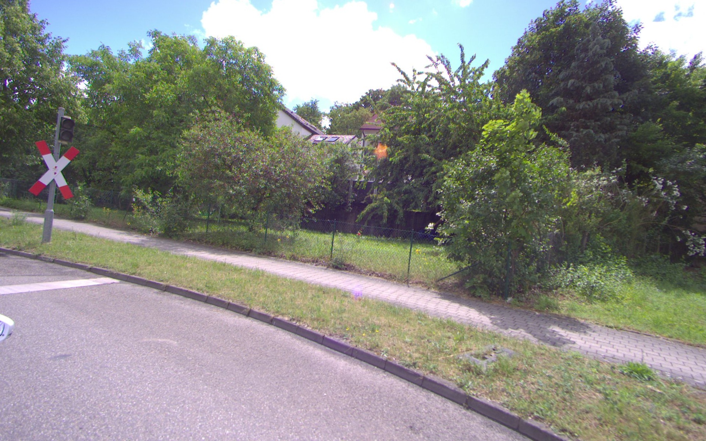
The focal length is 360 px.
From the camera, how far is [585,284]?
360 inches

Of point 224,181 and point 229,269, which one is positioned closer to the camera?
point 229,269

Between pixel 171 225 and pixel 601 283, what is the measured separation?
13017 millimetres

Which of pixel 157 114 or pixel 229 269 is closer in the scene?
pixel 229 269

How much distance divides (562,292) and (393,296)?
15.2 ft

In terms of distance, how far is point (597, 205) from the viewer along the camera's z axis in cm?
1277

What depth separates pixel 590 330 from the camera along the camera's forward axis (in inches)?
250

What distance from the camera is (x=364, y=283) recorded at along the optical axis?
27.5ft

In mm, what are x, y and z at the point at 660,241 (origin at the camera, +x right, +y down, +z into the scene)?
(13811, 487, 16384)

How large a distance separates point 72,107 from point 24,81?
122 centimetres

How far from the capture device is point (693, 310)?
8513 millimetres

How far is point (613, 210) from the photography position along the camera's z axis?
12.8m

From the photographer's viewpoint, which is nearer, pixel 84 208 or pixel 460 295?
pixel 460 295

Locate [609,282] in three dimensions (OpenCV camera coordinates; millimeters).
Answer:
(6538, 1273, 9313)

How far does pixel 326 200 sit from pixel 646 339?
22311 millimetres

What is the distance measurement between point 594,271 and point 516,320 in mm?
5517

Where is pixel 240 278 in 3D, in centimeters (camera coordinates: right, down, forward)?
(-229, 92, 726)

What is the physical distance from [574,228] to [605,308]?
409 centimetres

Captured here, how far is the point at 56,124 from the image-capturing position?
1131 centimetres

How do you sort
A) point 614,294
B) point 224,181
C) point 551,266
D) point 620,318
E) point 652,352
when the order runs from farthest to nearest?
point 224,181, point 551,266, point 614,294, point 620,318, point 652,352

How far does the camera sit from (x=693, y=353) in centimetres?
563

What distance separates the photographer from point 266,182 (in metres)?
12.2

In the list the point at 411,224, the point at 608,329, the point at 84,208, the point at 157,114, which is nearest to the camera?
the point at 608,329
